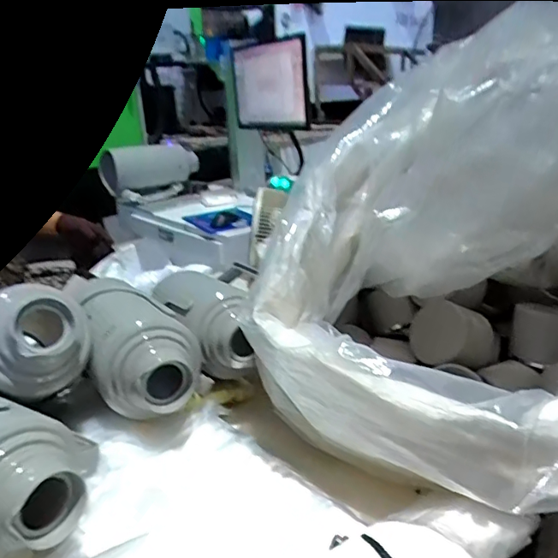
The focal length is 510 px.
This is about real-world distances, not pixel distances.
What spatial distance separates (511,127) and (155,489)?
24.12 inches

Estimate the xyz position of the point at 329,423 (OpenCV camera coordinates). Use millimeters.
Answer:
(63, 178, 625)

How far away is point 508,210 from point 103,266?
1646 mm

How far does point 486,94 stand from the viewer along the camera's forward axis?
560 mm

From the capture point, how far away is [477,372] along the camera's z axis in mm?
752

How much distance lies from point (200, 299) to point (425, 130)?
509mm

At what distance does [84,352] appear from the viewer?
28.75 inches

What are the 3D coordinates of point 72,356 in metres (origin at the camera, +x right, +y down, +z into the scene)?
(-0.291, 0.109, 0.711)

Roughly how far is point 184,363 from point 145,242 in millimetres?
1480

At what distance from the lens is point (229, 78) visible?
6.558ft

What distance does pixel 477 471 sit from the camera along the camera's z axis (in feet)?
1.927

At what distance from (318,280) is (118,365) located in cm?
30.9

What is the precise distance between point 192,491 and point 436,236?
480mm

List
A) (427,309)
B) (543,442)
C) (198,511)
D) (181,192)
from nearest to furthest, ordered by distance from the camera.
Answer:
1. (543,442)
2. (198,511)
3. (427,309)
4. (181,192)

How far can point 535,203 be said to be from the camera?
62.5 cm

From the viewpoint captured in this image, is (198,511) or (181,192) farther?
(181,192)

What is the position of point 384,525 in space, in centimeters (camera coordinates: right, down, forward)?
(12.3, 28.7, 59.0)

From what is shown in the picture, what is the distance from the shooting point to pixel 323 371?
23.89 inches

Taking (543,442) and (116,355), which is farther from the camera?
(116,355)

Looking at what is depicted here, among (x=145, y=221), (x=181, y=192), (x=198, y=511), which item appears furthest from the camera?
(x=181, y=192)

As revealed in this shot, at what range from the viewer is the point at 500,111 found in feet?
1.830

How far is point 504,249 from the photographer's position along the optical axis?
697mm

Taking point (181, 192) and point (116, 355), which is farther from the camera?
point (181, 192)
